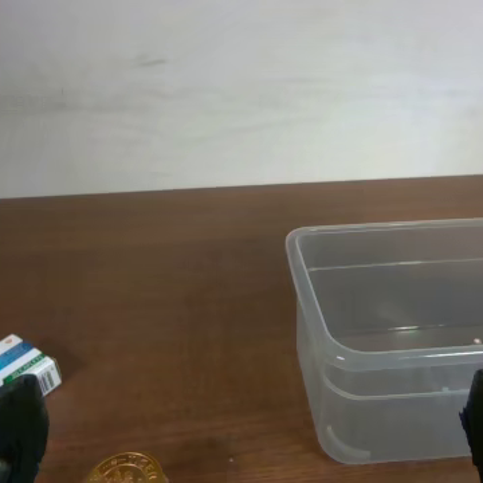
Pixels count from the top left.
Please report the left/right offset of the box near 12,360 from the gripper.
My estimate is 0.172 m left.

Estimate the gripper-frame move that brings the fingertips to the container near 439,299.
The gripper should go 0.143 m right, 0.122 m down and 0.221 m forward.

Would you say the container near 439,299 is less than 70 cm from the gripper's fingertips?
Yes

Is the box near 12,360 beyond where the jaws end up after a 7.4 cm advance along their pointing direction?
Yes

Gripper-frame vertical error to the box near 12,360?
In gripper coordinates, the vertical correction needed to align with the box near 12,360 is 0.134 m down.

